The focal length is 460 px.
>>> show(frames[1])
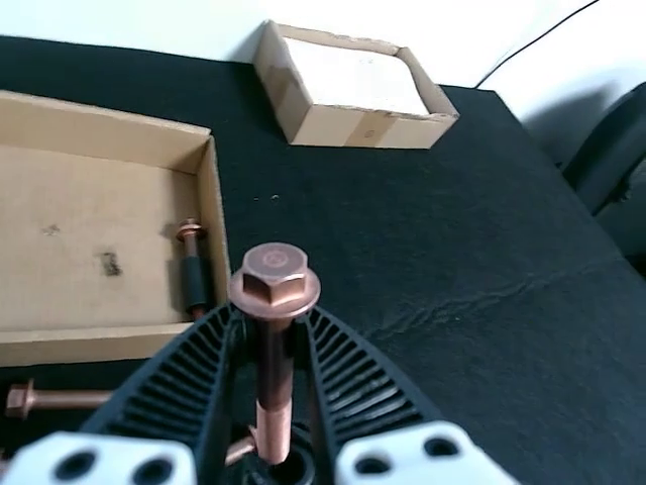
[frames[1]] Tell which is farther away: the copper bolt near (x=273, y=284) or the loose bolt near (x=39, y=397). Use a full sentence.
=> Between the loose bolt near (x=39, y=397) and the copper bolt near (x=273, y=284), the one that lies farther from the camera is the loose bolt.
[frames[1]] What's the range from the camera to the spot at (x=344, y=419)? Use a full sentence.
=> From where the picture was taken, the spot at (x=344, y=419) is about 84 millimetres away.
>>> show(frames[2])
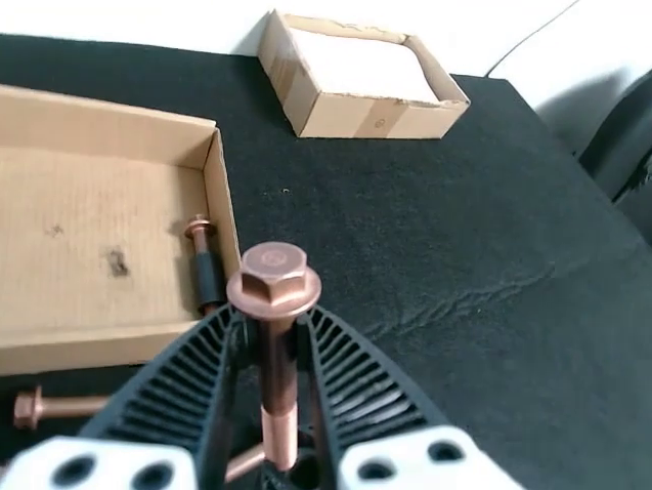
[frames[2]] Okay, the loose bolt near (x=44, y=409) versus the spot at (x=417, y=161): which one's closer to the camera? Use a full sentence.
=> Between the loose bolt near (x=44, y=409) and the spot at (x=417, y=161), the one closer to the camera is the loose bolt near (x=44, y=409).
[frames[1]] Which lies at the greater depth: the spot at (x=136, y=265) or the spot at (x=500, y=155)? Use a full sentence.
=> Of the pair the spot at (x=136, y=265) and the spot at (x=500, y=155), the one farther out is the spot at (x=500, y=155).
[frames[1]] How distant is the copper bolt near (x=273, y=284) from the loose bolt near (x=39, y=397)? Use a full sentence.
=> Taking depth into account, the loose bolt near (x=39, y=397) and the copper bolt near (x=273, y=284) are 180 millimetres apart.
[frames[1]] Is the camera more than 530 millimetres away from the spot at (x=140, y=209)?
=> no
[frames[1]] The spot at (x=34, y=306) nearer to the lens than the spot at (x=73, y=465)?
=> no
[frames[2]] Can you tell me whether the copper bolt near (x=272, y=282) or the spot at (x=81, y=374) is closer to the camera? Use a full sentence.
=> Between the copper bolt near (x=272, y=282) and the spot at (x=81, y=374), the lens is nearest to the copper bolt near (x=272, y=282).
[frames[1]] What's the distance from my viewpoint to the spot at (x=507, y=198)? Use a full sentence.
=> The range from the camera to the spot at (x=507, y=198) is 519 millimetres.
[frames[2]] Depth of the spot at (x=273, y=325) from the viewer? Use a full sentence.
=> As far as I can tell, the spot at (x=273, y=325) is 110 millimetres from the camera.
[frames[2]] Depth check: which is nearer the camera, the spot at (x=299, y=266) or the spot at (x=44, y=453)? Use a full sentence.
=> Of the spot at (x=299, y=266) and the spot at (x=44, y=453), the one in front from the camera's view is the spot at (x=44, y=453).
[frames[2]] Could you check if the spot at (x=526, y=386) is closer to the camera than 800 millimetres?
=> yes
